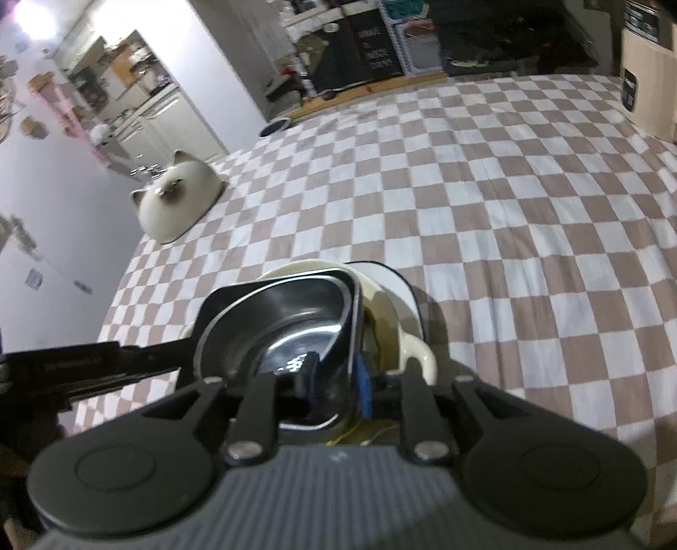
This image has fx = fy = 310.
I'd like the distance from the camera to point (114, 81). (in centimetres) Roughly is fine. 180 cm
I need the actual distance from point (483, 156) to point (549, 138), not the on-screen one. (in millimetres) 108 mm
